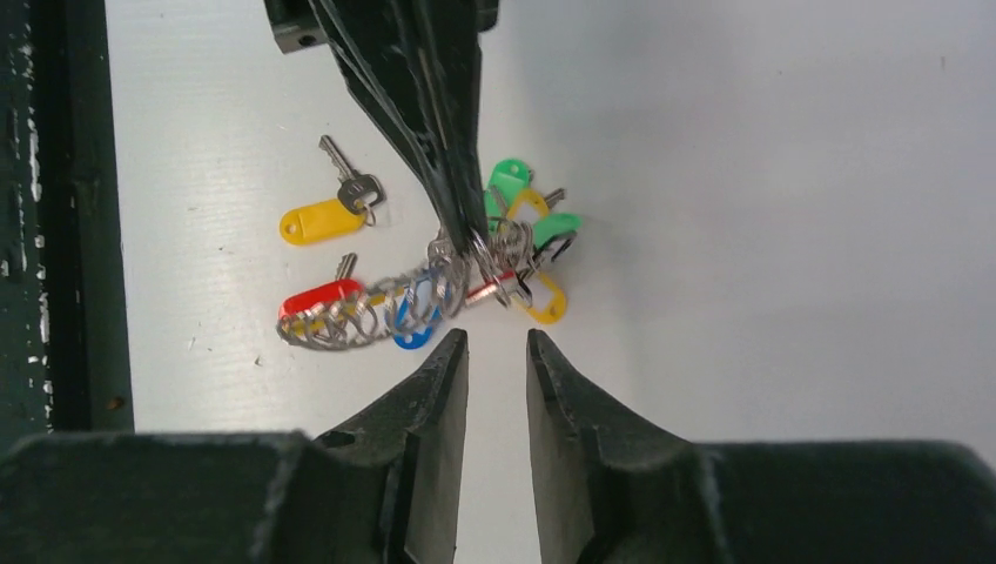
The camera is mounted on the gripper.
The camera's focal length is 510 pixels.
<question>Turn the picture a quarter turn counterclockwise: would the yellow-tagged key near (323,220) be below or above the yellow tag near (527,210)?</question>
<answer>below</answer>
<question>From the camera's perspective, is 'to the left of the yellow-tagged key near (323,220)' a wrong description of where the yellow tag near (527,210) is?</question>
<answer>yes</answer>
